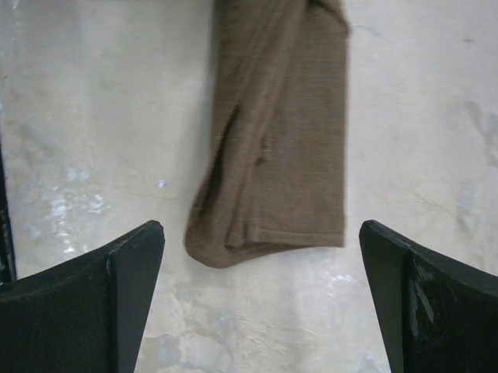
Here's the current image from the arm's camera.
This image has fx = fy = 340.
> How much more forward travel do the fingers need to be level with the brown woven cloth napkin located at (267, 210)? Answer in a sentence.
Only counting the approach direction, the brown woven cloth napkin located at (267, 210) is forward of the fingertip plane by 5.9 centimeters.
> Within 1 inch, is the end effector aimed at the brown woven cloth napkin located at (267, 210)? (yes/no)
no
